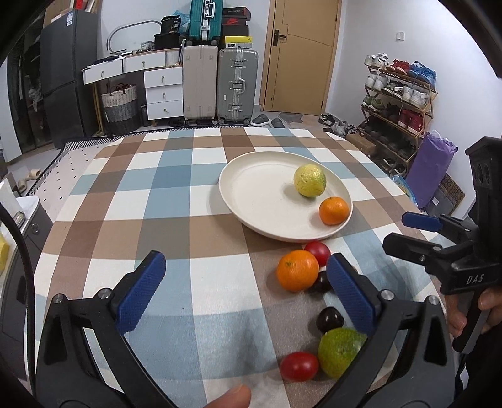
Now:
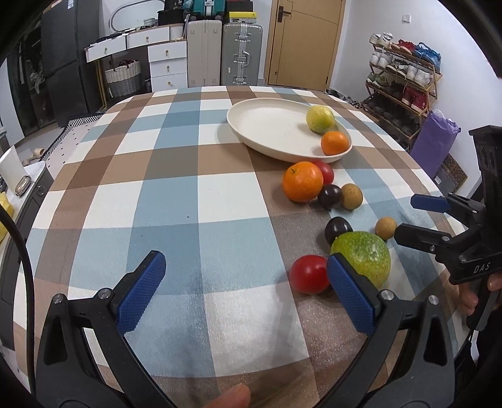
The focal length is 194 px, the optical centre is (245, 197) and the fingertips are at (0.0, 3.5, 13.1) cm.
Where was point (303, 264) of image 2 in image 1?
[292, 360]
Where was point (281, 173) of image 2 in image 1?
[276, 254]
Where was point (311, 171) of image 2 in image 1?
[306, 263]
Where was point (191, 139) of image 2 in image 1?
[182, 207]
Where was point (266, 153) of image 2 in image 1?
[260, 233]
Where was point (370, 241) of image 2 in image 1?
[355, 341]
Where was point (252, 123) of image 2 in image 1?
[247, 186]
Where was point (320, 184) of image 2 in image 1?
[315, 275]
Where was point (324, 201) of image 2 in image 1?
[318, 287]
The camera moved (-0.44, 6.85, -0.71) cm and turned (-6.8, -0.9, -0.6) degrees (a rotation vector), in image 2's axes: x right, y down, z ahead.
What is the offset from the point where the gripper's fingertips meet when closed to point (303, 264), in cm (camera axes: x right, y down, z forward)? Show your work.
Same point in image 1: (292, 360)
Lens distortion: too large to triangulate
Depth ≈ 12.3 cm
Right of the camera ≈ 3.9 cm
Down from the camera ≈ 4.6 cm
Offset = (right, down, depth) - fingertips = (3.9, 4.6, 12.3) - (0.0, 3.5, 13.1) = (3.9, 1.1, -0.8) cm
If I closed now, would that point be between the fingertips? maybe
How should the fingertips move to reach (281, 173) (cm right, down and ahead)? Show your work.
Same point in image 1: (276, 254)
Lens distortion: small
Without the rotation = (276, 254) rotated by (6.8, 0.9, 0.6) degrees = (278, 230)
Parallax in y = 230 - 173 = 57 px
Pixels from centre = 230 - 197 = 33 px
Depth = (focal length * move down - pixels from centre * move ahead) / parallax = (194 * 6.85 - 33 * (-0.71)) / 57 = (1328.9 - (-23.43)) / 57 = 1352.33 / 57 = 23.7 cm
Right of the camera = (x - centre x) * depth / focal length = (281 - 245) * 23.7 / 194 = 4.4 cm
Down from the camera = (y - centre y) * depth / focal length = (173 - 197) * 23.7 / 194 = -2.9 cm
Offset = (right, down, depth) - fingertips = (4.4, -2.9, 23.7) - (0.0, 3.5, 13.1) = (4.4, -6.4, 10.6) cm
If I closed now, would that point be between the fingertips? no
